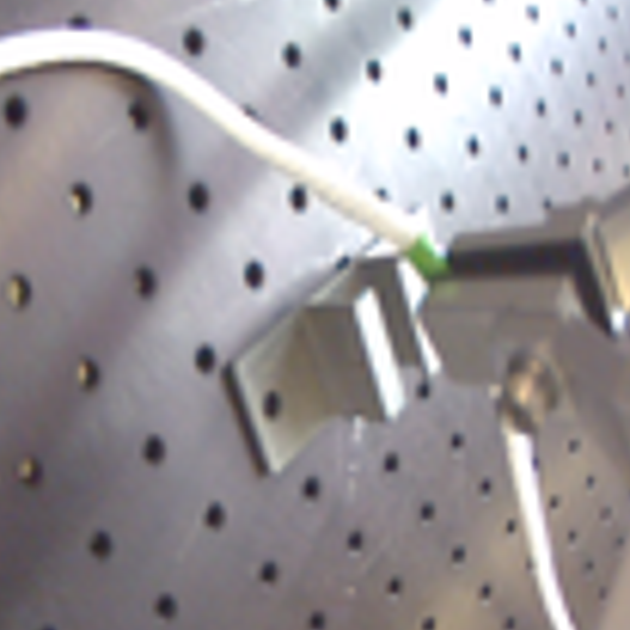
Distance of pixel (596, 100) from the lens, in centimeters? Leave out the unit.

31

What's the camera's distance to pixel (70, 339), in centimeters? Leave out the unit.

15

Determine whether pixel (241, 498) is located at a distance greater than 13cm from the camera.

yes

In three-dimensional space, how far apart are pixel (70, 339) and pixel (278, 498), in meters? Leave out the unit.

0.07

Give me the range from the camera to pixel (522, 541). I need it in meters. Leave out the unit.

0.27

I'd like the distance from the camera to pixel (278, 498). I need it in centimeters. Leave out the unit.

19

